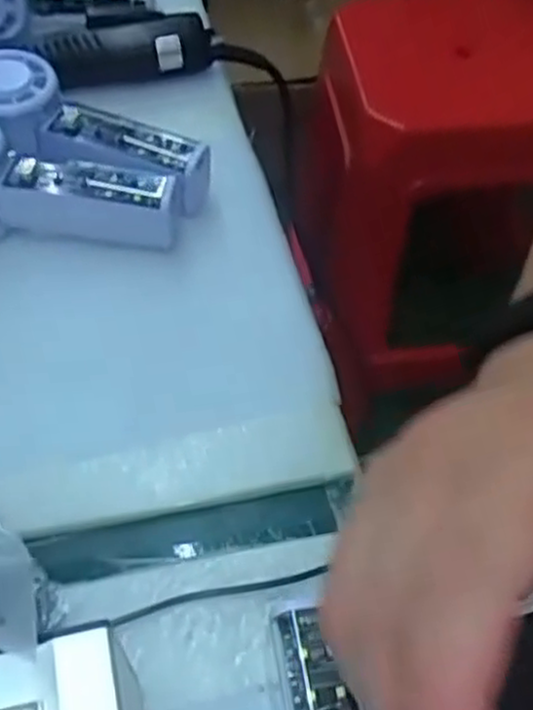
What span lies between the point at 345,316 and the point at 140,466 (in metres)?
0.723

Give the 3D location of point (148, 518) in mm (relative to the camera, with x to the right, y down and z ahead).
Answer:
(-56, 78, 361)

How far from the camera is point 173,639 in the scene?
31.7cm

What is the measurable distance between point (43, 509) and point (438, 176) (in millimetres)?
705

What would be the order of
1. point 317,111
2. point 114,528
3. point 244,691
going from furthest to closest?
1. point 317,111
2. point 114,528
3. point 244,691

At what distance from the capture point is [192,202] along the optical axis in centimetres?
48.1

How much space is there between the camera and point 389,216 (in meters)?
0.961

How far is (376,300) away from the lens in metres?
1.062

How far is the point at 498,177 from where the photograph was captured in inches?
37.54

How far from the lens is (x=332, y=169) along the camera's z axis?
4.280 ft

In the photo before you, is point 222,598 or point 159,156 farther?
point 159,156

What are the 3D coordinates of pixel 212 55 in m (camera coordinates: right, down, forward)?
(-0.039, -0.216, 0.583)

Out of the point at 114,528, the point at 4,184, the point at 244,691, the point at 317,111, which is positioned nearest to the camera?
the point at 244,691

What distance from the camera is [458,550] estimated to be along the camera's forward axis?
168 mm

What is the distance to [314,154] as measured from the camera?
128.2cm

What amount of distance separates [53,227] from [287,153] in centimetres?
85.4

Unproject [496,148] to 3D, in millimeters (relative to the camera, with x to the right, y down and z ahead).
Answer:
(266, -236, 922)

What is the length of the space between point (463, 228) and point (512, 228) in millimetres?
79

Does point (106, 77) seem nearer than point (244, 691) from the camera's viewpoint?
No

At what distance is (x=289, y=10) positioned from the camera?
5.265 ft

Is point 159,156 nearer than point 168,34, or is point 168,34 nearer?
point 159,156

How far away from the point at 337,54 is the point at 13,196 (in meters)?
0.749

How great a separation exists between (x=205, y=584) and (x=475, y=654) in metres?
0.197
